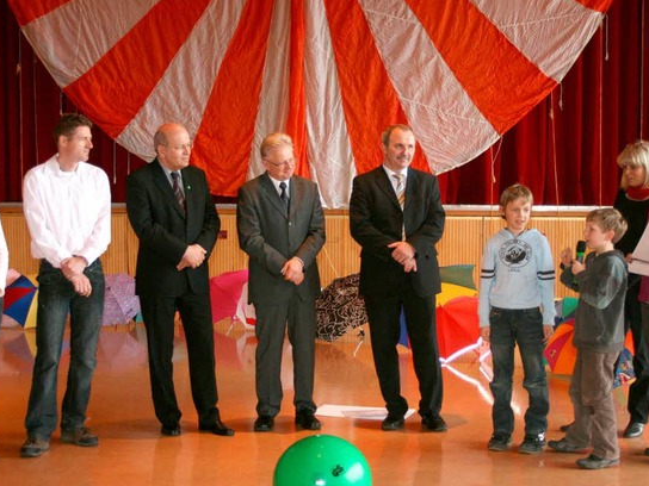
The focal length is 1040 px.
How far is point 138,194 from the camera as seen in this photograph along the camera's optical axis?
476 cm

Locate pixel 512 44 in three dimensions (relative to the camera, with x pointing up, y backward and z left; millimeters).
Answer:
(1394, -7286, -1319)

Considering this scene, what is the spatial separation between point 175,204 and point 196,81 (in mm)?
3071

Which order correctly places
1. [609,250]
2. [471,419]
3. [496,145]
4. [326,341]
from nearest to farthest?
[609,250] < [471,419] < [326,341] < [496,145]

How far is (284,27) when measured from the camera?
7.66 meters

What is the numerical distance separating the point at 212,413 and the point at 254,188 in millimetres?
1076

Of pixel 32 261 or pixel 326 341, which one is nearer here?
pixel 326 341

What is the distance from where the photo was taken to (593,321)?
13.9 feet

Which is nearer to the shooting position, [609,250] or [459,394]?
[609,250]

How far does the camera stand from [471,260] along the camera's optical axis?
8293 mm

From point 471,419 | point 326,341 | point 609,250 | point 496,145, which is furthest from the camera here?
point 496,145

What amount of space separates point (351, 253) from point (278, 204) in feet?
11.5

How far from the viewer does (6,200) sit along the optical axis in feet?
29.0

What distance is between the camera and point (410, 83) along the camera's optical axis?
7.46 metres

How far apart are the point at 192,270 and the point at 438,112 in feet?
10.5

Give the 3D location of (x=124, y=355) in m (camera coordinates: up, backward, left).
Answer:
(-0.74, -6.82, 1.32)

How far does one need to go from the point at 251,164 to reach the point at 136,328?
1.59 m

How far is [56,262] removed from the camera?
4416 mm

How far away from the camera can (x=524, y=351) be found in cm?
447

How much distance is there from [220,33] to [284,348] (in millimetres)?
2382

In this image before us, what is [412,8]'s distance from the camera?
24.3 ft

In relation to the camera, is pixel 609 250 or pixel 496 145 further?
pixel 496 145

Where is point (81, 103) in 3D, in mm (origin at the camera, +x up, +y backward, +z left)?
(1039, -7699, 1800)
